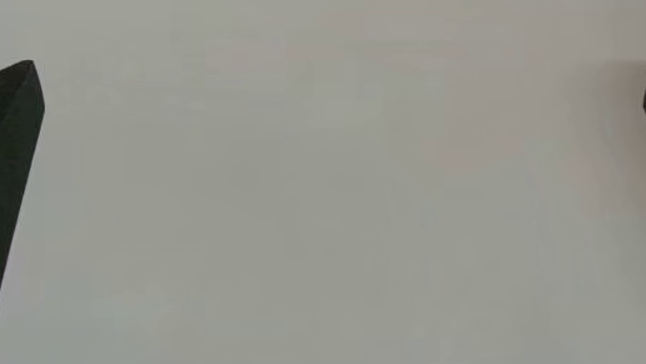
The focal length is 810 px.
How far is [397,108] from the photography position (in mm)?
454

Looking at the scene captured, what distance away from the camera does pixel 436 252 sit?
0.387 m

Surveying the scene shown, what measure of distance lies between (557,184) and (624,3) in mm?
195

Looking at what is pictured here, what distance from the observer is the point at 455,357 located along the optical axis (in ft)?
1.146

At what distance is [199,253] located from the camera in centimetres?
37.2

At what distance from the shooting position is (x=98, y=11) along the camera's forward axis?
49.1cm

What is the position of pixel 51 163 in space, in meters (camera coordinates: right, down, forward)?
(-0.136, -0.010, 0.401)

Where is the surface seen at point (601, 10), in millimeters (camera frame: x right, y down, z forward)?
(188, -116, 543)

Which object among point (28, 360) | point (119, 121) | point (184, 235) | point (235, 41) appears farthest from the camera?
point (235, 41)

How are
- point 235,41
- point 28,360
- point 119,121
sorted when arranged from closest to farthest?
point 28,360, point 119,121, point 235,41

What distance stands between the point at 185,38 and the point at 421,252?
0.200 metres

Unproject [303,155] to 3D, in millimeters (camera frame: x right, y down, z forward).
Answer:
(-11, -14, 422)

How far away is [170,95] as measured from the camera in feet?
1.455

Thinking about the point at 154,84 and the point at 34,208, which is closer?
the point at 34,208

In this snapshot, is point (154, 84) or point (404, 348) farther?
point (154, 84)

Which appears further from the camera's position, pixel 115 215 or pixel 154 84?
pixel 154 84

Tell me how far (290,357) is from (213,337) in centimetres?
3.4

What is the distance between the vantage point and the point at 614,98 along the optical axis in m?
0.479

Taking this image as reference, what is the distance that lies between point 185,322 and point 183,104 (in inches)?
5.46

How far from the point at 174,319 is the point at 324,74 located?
0.184 m

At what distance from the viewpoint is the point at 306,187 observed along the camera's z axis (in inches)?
16.01

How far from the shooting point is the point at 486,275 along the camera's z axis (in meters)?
0.380

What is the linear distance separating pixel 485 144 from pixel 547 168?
0.035 m
